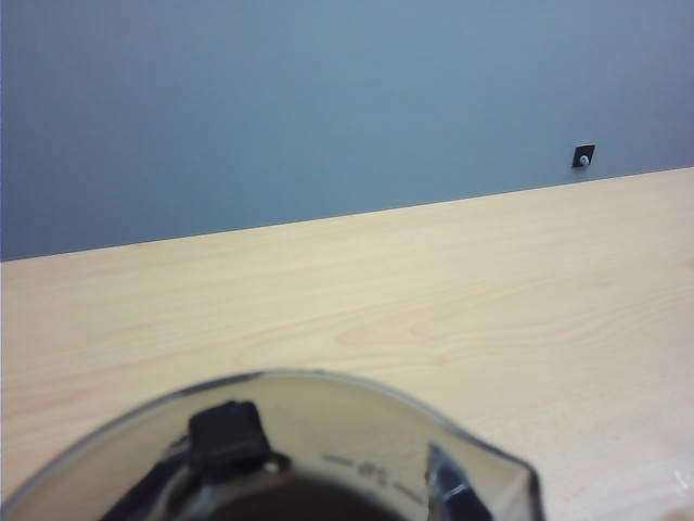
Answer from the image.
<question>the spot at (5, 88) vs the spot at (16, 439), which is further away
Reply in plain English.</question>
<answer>The spot at (5, 88) is deeper.</answer>
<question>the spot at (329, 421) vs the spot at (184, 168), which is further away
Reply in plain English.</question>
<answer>The spot at (184, 168) is deeper.</answer>
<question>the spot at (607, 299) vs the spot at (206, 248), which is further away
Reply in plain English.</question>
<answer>The spot at (206, 248) is deeper.</answer>
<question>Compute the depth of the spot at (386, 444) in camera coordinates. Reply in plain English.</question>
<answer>25.5 cm, roughly.</answer>
